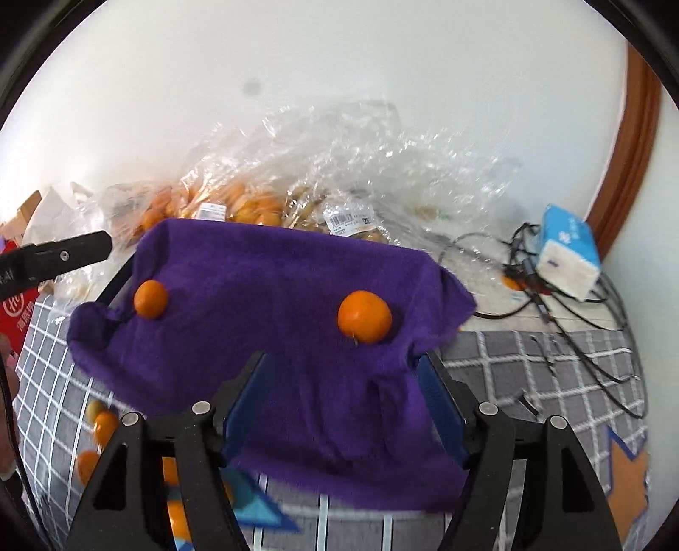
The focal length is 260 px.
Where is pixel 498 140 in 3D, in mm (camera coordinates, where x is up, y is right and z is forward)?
(211, 220, 282)

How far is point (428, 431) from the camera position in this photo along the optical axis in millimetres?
135

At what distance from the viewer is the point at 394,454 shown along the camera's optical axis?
137 millimetres

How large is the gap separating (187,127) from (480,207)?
1.466ft

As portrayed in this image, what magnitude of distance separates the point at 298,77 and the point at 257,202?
0.18 m

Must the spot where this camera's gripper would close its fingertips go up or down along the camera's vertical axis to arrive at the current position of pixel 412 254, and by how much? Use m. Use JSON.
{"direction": "up", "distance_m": 0.067}

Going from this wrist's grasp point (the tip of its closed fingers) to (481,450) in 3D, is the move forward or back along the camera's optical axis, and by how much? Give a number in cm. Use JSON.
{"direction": "back", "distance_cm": 7.6}

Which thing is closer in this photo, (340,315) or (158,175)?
(340,315)

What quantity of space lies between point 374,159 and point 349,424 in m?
0.27

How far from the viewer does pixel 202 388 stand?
0.17 m

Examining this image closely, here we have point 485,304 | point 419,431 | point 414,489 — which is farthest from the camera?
point 485,304

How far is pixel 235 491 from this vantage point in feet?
0.42

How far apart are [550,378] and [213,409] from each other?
26.4 centimetres

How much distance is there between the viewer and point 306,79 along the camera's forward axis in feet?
0.85

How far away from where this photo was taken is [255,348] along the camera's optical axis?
201 mm

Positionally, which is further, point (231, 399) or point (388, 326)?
point (388, 326)

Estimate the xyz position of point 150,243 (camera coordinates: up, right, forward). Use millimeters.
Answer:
(55, -237, 253)

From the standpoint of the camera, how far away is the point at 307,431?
0.16 m

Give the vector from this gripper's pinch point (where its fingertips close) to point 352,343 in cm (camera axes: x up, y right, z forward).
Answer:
(-0.7, 0.5, 7.7)

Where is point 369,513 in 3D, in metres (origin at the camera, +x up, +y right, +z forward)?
(-0.147, 0.016, 0.123)

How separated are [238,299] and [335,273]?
97 mm

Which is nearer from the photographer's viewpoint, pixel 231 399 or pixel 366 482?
pixel 231 399

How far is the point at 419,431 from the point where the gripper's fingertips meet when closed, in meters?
0.07

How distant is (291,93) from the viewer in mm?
273

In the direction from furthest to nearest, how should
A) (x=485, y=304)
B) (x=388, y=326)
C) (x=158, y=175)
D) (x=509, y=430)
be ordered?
(x=158, y=175) > (x=485, y=304) > (x=388, y=326) > (x=509, y=430)

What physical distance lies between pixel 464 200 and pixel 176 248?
0.36 meters

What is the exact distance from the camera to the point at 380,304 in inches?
7.43
